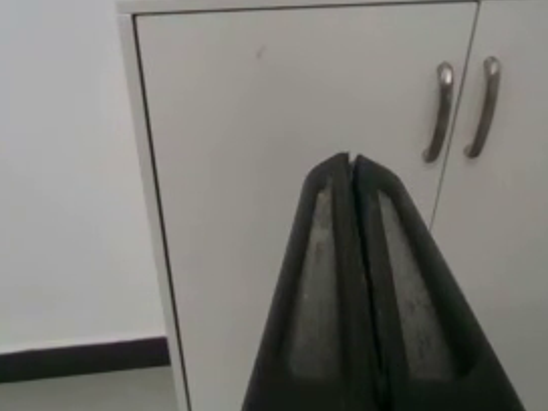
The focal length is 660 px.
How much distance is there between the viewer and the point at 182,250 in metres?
0.559

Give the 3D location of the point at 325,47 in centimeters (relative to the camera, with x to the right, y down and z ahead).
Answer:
(3.6, -11.1, 46.1)

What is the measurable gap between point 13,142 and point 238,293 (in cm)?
37.4

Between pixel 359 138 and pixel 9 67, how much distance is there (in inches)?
17.17

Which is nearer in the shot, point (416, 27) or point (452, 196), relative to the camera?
point (416, 27)

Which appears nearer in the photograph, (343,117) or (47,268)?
(343,117)

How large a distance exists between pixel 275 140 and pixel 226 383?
31.6cm

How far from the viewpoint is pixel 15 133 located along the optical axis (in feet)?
2.610

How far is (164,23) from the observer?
428 mm

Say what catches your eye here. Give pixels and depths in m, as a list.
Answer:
- cabinet (323, 57): 0.467 m

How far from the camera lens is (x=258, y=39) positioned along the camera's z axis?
1.471 ft

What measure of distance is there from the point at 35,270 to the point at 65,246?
0.063 meters

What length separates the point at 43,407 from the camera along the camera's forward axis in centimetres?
104.6

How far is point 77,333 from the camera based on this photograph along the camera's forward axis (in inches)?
40.73

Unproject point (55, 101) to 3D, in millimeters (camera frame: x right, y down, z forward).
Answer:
(-254, -121, 775)

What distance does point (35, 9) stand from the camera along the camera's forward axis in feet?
2.307

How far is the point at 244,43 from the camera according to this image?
1.471ft
